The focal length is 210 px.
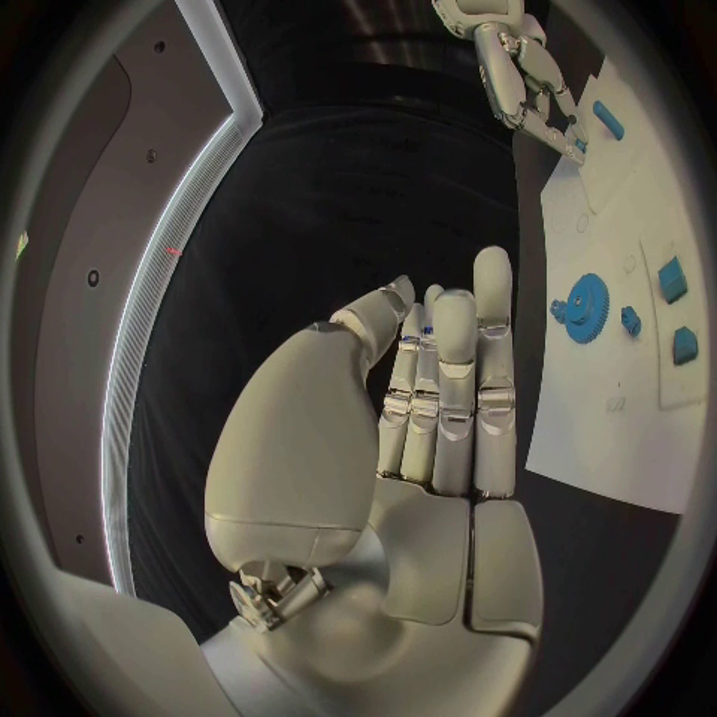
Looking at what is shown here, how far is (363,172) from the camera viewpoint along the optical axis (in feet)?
2.182

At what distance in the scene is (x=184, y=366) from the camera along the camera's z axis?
31.27 inches

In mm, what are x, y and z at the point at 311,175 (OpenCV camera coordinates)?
(-218, -643, 732)

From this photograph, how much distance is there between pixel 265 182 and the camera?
812mm

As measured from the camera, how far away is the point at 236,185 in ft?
2.910

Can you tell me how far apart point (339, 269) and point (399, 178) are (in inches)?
14.25

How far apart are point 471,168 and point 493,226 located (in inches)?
9.13

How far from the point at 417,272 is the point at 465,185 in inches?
13.67

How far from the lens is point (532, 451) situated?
19.9 cm

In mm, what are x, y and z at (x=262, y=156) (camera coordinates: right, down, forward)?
(-578, -949, 870)

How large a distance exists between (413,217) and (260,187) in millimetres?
785

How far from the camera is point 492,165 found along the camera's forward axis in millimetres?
549

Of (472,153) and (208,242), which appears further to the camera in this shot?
(208,242)

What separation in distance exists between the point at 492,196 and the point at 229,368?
1.108 m

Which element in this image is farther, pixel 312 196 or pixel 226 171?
pixel 226 171

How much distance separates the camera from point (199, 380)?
75.3 centimetres

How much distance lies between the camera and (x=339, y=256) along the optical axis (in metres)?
0.641

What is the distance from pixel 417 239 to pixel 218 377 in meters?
0.856

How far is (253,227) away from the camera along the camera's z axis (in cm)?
78.0

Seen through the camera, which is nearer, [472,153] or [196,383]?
[472,153]

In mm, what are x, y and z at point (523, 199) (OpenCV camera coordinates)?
(332, -264, 288)
